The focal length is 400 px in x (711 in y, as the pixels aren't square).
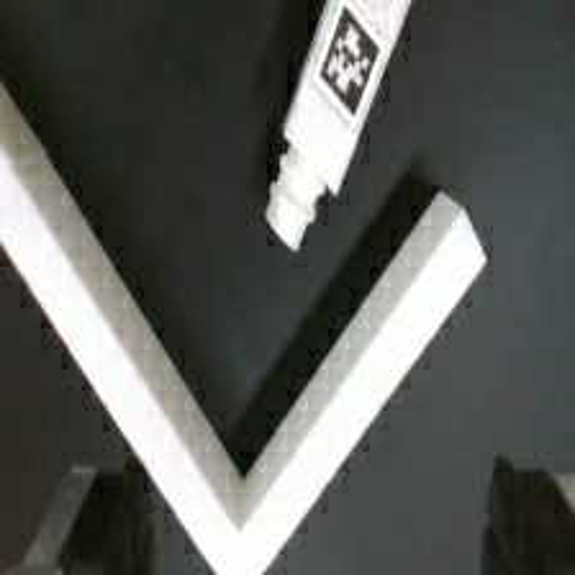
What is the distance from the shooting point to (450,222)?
0.203m

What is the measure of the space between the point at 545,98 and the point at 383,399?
12.7 centimetres

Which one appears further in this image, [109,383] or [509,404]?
[509,404]

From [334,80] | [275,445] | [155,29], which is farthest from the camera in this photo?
[275,445]

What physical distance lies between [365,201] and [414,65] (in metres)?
0.047

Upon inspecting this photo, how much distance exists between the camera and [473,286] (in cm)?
23.5

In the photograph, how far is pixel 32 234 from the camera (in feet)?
0.631

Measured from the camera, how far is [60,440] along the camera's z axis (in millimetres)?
240

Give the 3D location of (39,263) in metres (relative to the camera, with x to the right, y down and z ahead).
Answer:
(-0.120, -0.005, 0.195)

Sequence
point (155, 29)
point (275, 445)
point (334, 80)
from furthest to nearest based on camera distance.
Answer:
1. point (275, 445)
2. point (155, 29)
3. point (334, 80)

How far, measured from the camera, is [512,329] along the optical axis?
0.790ft

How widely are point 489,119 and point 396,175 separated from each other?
0.052 meters

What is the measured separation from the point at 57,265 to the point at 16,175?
29mm

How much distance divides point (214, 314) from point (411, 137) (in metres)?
0.123

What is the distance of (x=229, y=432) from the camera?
243mm

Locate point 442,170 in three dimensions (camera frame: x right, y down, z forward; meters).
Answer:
(0.083, -0.035, 0.224)

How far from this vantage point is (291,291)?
0.759 ft

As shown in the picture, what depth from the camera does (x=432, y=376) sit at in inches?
9.59

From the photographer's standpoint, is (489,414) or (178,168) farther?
(489,414)

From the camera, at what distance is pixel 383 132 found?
0.219 metres

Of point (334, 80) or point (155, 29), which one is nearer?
point (334, 80)

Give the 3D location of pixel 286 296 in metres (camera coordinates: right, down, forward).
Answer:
(-0.003, 0.004, 0.232)

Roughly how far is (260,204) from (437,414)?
129 millimetres
